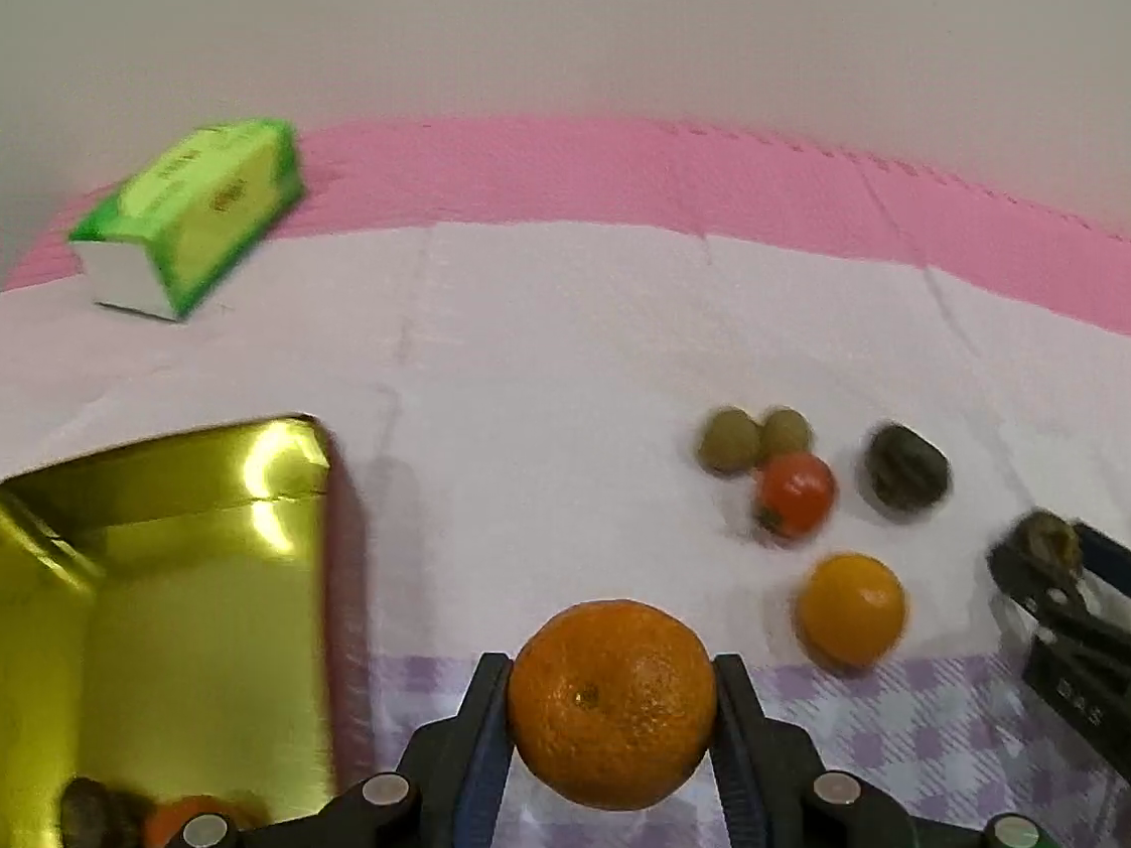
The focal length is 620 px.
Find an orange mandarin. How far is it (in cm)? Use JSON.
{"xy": [612, 721], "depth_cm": 9.6}
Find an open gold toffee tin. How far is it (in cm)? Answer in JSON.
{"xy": [114, 636], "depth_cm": 18.3}
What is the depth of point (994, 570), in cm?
22.3
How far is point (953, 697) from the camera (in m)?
0.200
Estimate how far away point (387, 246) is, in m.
0.309
